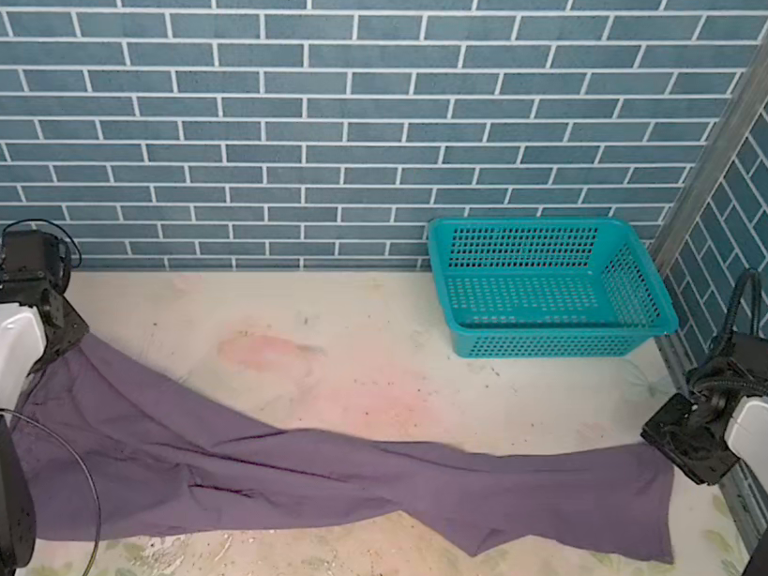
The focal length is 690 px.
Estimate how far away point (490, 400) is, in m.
1.078
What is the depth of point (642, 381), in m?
1.096
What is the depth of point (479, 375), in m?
1.096
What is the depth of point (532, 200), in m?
1.153
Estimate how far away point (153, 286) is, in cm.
121.4
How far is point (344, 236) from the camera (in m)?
1.203
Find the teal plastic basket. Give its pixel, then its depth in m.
(501, 288), 1.216 m
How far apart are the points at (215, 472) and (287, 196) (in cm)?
47.6
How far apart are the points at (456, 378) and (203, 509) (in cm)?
45.4
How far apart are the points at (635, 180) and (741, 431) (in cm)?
60.1
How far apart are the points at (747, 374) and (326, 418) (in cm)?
54.8
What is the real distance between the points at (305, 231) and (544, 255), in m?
0.423
